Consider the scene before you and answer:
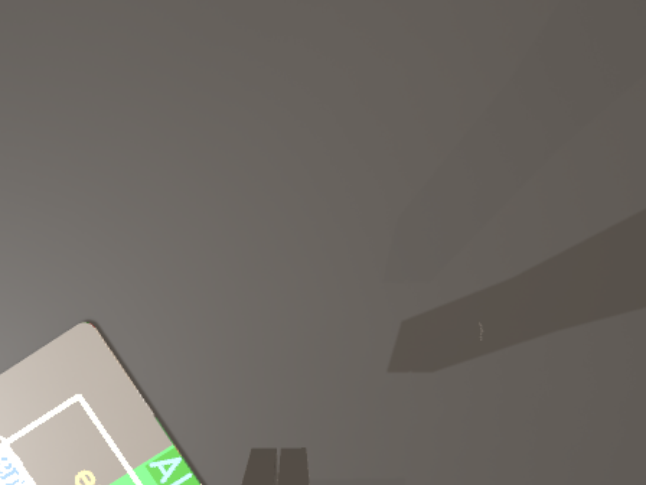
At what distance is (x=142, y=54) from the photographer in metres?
0.158

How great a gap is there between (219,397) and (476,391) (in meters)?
0.070

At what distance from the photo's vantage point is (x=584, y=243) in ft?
0.533

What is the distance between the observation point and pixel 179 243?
0.534 feet

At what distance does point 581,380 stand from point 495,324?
28mm

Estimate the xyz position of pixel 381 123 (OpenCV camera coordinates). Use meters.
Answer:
(0.015, -0.031, 0.160)

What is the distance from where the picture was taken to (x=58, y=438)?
0.167 meters

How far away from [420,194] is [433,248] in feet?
0.049

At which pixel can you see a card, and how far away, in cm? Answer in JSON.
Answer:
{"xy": [68, 436], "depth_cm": 16.7}

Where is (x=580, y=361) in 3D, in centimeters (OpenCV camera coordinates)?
(6.9, 3.2, 16.5)

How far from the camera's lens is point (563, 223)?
0.162 metres

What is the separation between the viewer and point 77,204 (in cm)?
16.2

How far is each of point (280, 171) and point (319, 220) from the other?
0.017 metres

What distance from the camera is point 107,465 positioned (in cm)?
16.7

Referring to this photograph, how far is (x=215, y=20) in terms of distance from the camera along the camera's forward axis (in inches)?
6.20
